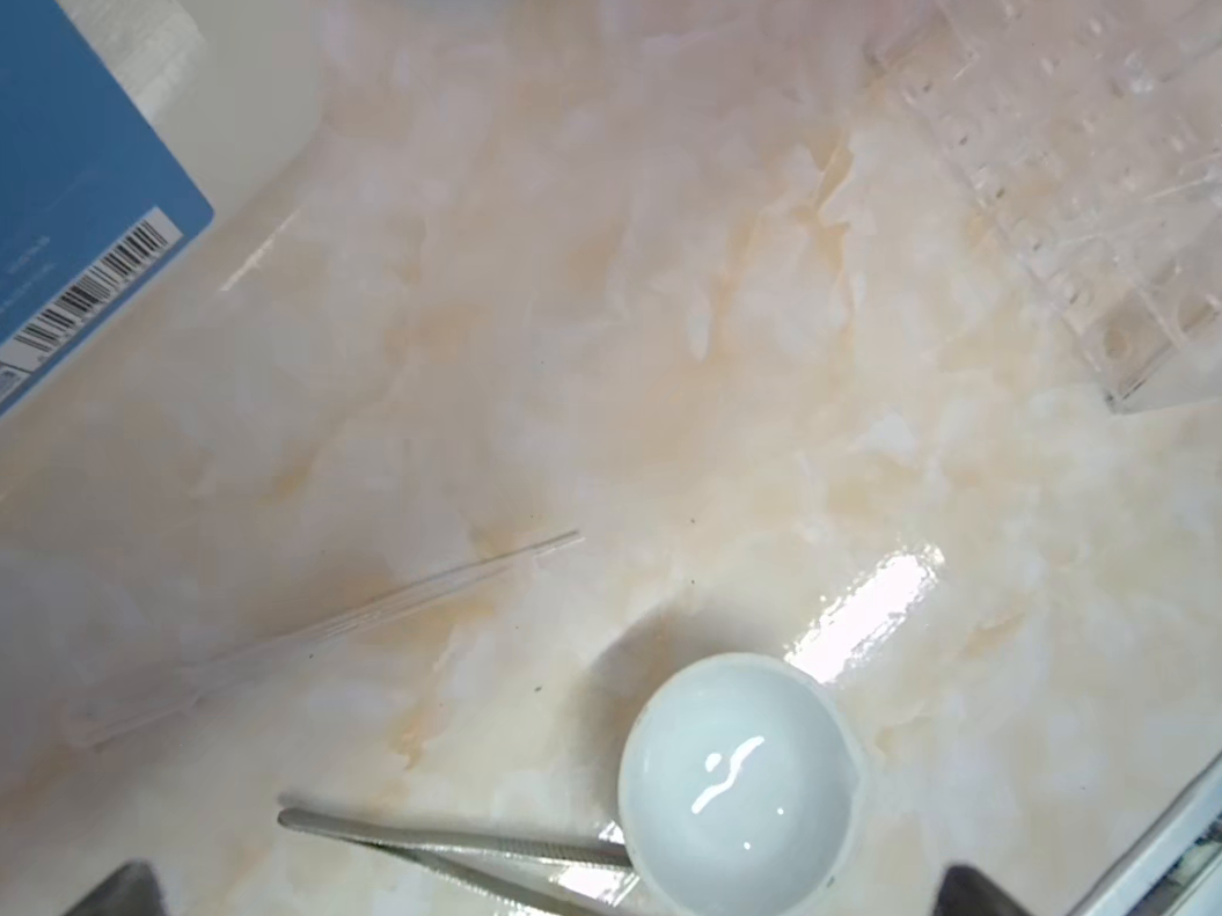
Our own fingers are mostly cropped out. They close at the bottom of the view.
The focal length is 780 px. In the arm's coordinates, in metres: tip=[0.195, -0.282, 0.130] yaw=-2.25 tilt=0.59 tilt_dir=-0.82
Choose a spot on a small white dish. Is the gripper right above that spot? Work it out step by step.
Small white dish: at (743, 763)
Where the gripper would land: (489, 716)
Gap right in the image ≈ 0.071 m
Gap up in the image ≈ -0.013 m
Image right, in the arm's axes = (cos(yaw), sin(yaw)) = (cos(-2.25), sin(-2.25)) = (-0.628, -0.778)
Image up, in the arm's axes = (-sin(yaw), cos(yaw)) = (0.778, -0.628)
Move = gap right × image right + gap up × image up = 0.071 × (-0.628, -0.778) + (-0.013) × (0.778, -0.628) = (-0.055, -0.047) m
Target = tip + move = (0.195, -0.282) + (-0.055, -0.047) = (0.140, -0.329) m
Distance to move = √((-0.055)² + (-0.047)²) = 0.072 m
Lined up (within 0.02 m)? 0.072 ≥ 0.02, so no
